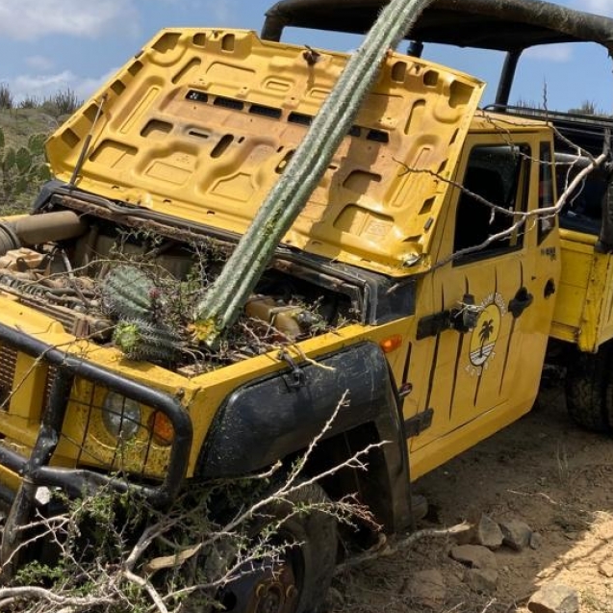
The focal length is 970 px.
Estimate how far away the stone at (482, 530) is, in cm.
492.2
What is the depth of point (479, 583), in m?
4.555
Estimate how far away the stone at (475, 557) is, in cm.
472.7
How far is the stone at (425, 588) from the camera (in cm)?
435.5
